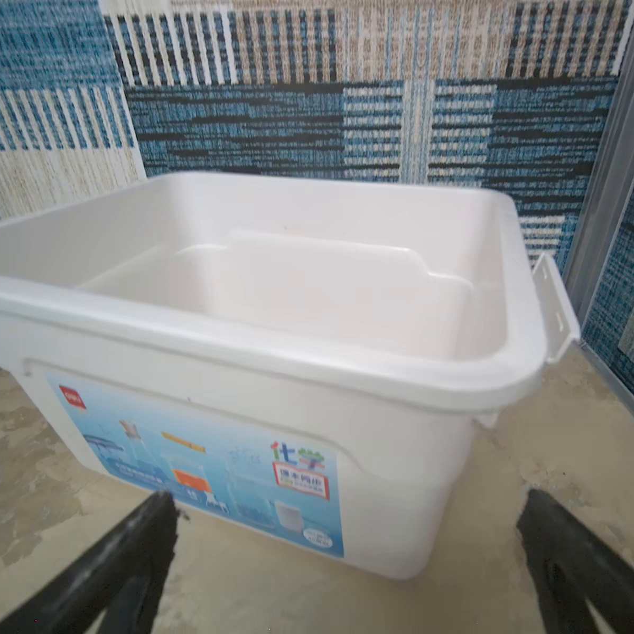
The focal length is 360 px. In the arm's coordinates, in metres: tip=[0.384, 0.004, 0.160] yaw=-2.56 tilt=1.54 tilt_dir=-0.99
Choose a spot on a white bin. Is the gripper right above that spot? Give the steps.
White bin: at (266, 344)
Spot straight below the gripper: below the image
Gap right in the image ≈ -0.027 m
Gap up in the image ≈ 0.041 m
Image right, in the arm's axes = (cos(yaw), sin(yaw)) = (cos(-2.56), sin(-2.56)) = (-0.836, -0.549)
Image up, in the arm's axes = (-sin(yaw), cos(yaw)) = (0.549, -0.836)
Move = gap right × image right + gap up × image up = -0.027 × (-0.836, -0.549) + 0.041 × (0.549, -0.836) = (0.045, -0.019) m
New position = tip + move = (0.384, 0.004) + (0.045, -0.019) = (0.429, -0.015) m
Distance to move = √(0.045² + (-0.019)²) = 0.049 m
Lined up (within 0.02 m)? 0.049 ≥ 0.02, so no
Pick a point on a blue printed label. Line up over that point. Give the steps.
Blue printed label: at (262, 478)
Spot straight below the gripper: below the image
Gap right in the image ≈ -0.046 m
Gap up in the image ≈ 0.068 m
Image right, in the arm's axes = (cos(yaw), sin(yaw)) = (cos(-2.56), sin(-2.56)) = (-0.836, -0.549)
Image up, in the arm's axes = (-sin(yaw), cos(yaw)) = (0.549, -0.836)
Move = gap right × image right + gap up × image up = -0.046 × (-0.836, -0.549) + 0.068 × (0.549, -0.836) = (0.076, -0.032) m
New position = tip + move = (0.384, 0.004) + (0.076, -0.032) = (0.460, -0.028) m
Distance to move = √(0.076² + (-0.032)²) = 0.082 m
Lined up before the move (within 0.02 m)? 0.082 ≥ 0.02, so no
